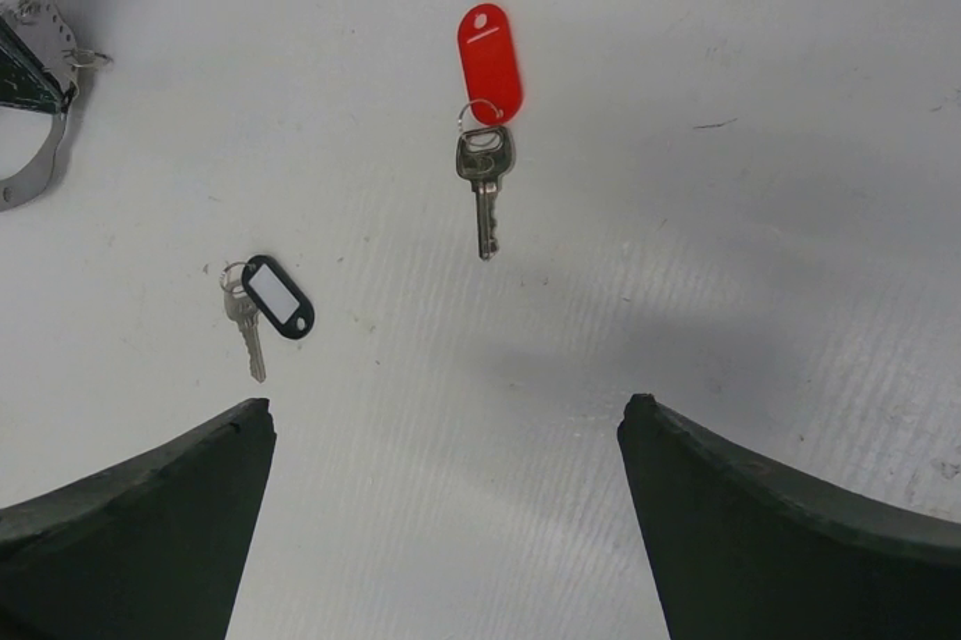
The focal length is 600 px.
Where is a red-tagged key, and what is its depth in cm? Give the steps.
Position in the image: (486, 34)
Edge pixels: (464, 69), (514, 59)
Span in pixels = √((514 - 464)² + (69 - 59)²) = 51 px
Real span ≈ 2.1 cm
Distance = focal length · real span / span in pixels = 600 · 2.1 / 51 = 24.7 cm
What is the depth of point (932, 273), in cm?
18.2
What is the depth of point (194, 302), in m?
0.318
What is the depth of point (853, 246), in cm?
19.1
